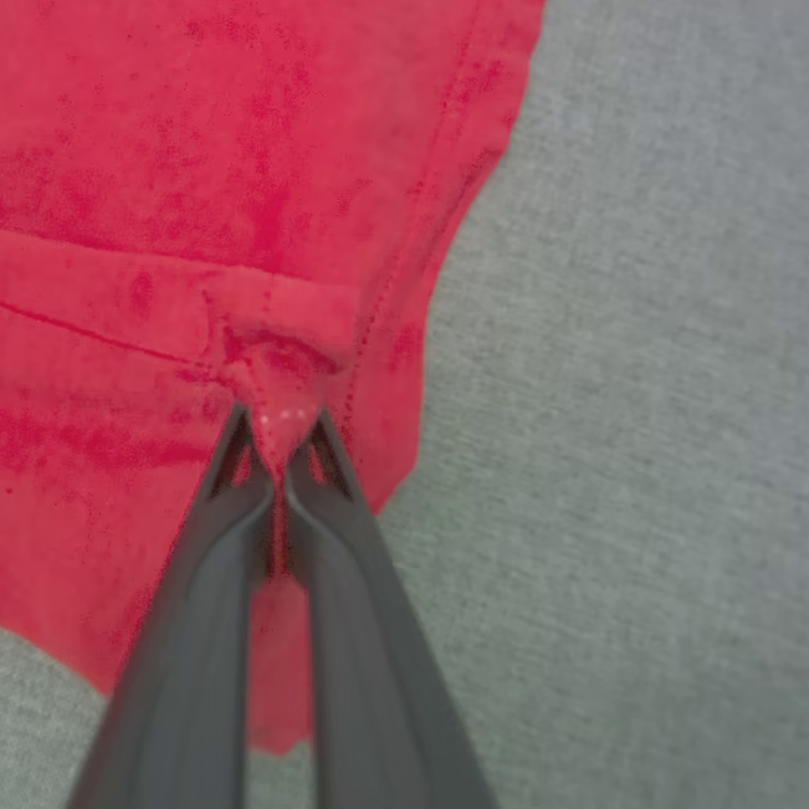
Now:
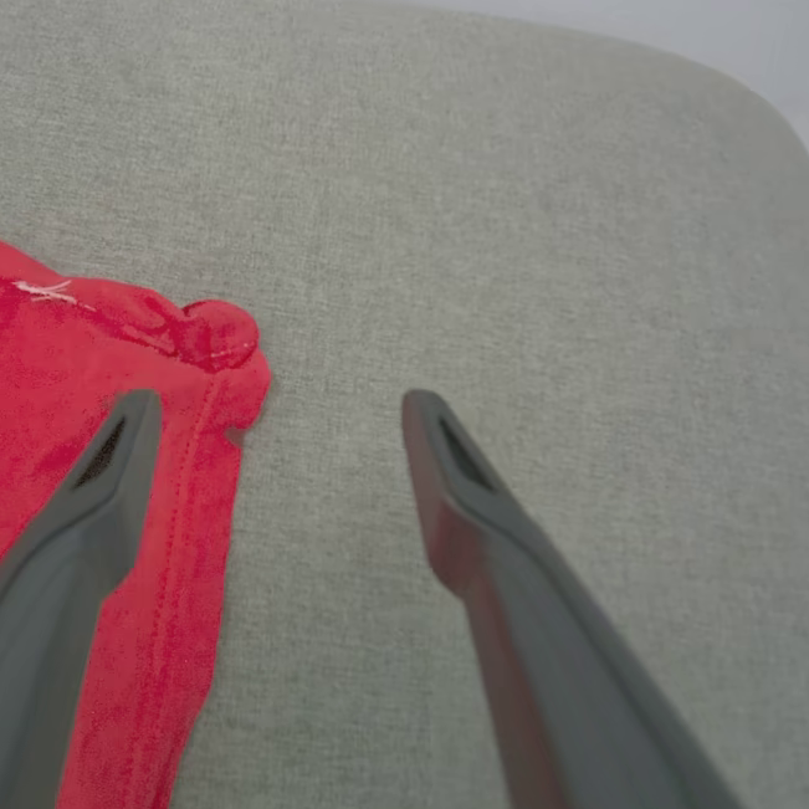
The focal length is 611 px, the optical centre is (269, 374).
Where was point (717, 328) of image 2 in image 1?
out of view
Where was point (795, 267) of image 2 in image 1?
out of view
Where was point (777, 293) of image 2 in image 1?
out of view
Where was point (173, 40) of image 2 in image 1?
out of view
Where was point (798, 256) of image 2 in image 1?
out of view
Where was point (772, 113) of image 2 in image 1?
out of view
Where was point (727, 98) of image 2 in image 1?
out of view
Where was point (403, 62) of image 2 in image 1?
out of view
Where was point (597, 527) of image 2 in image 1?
out of view
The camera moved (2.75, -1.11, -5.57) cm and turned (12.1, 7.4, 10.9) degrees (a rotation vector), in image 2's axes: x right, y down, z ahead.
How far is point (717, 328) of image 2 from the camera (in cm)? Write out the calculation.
In image 1: out of view, so can't triangulate
Depth by eye ~ 23.5 cm
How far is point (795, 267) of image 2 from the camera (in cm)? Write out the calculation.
In image 1: out of view, so can't triangulate
Depth by eye ~ 25.8 cm
